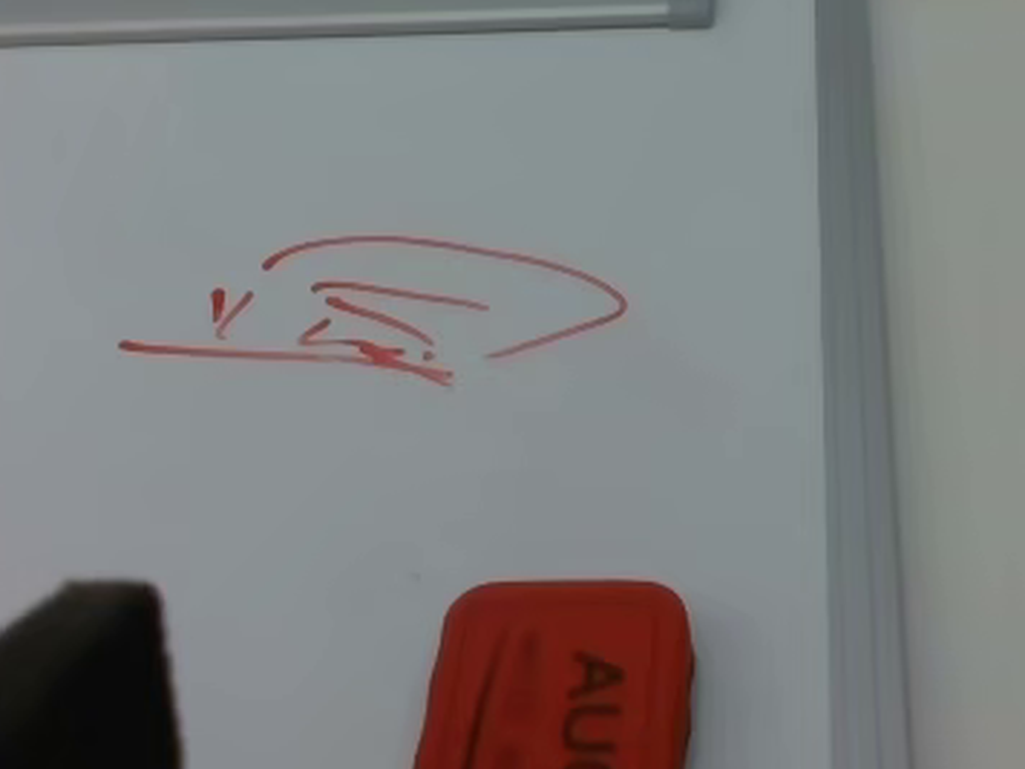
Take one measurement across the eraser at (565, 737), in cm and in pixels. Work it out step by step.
True size ≈ 5.9 cm
Edges: (421, 737), (689, 737)
Size in pixels = 689 - 421 = 268 px
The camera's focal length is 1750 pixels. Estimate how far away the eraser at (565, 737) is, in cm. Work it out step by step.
Depth = focal length * true size / size in pixels = 1750 * 5.9 / 268 = 38.5 cm
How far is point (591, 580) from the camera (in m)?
0.41
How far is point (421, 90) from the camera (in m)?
0.54
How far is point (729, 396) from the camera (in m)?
0.46
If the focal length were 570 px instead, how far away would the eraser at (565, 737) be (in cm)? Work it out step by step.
Depth = focal length * true size / size in pixels = 570 * 5.9 / 268 = 12.5 cm
